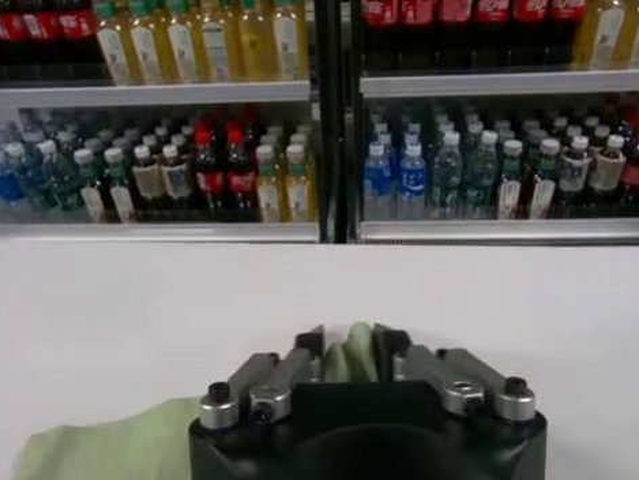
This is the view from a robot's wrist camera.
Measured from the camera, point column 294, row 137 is 1079 mm away.
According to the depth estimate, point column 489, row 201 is 1039 mm from the camera.
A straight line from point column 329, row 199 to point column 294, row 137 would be 176 mm long.
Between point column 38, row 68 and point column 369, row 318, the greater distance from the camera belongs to point column 38, row 68.
